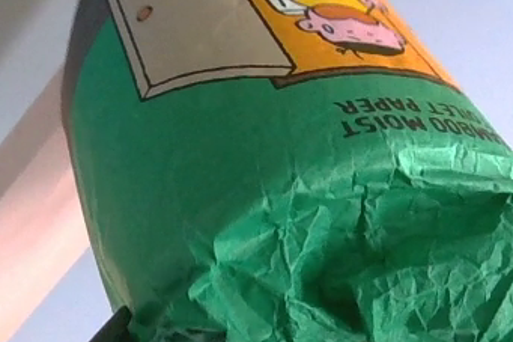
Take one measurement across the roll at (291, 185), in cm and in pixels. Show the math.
Real size: about 8.9 cm
Endpoints: (91, 247), (490, 125)
Size in pixels = sqrt((490 - 91)^2 + (247 - 125)^2) = 417 px
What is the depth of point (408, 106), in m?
0.11
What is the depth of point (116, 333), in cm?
11.7
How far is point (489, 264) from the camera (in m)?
0.10
